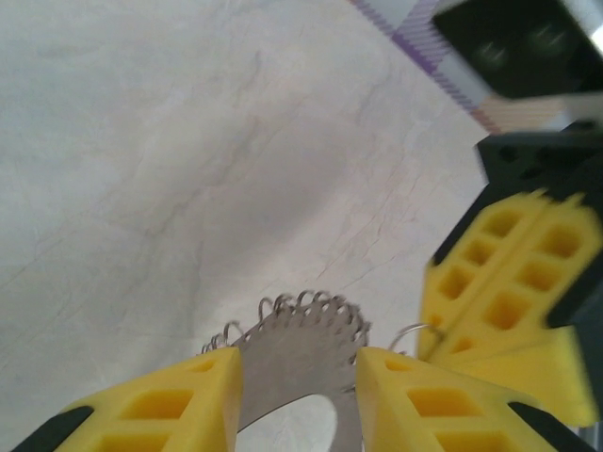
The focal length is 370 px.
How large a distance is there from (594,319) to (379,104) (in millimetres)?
389

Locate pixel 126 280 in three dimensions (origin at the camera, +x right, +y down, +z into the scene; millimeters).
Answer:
(-101, 32, 220)

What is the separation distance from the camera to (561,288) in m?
0.09

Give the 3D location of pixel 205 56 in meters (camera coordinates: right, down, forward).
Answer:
(-0.085, -0.160, 0.345)

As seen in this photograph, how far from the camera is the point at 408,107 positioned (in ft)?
1.51

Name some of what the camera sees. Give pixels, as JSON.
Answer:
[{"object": "keyring", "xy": [301, 353]}]

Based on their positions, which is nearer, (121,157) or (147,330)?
(147,330)

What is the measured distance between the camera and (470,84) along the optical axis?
57.0 cm

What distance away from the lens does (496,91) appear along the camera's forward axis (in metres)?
0.12

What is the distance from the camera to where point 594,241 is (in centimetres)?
9.0

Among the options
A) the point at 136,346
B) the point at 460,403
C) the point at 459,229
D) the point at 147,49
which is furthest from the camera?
the point at 147,49

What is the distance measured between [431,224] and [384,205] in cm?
5.6

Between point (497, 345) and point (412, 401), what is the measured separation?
1.50 inches

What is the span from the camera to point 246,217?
0.915 ft

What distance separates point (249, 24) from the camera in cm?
40.1

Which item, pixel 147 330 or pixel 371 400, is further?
pixel 147 330

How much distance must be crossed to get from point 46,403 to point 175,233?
0.12 meters

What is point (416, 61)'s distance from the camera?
597mm
